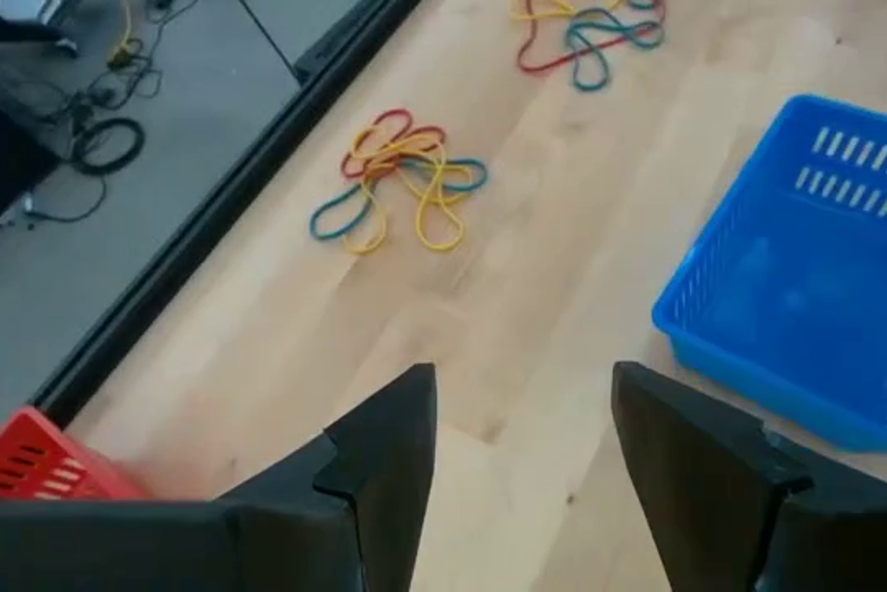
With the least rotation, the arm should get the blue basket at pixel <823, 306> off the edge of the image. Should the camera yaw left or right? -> left
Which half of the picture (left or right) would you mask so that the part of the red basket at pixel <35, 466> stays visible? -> right
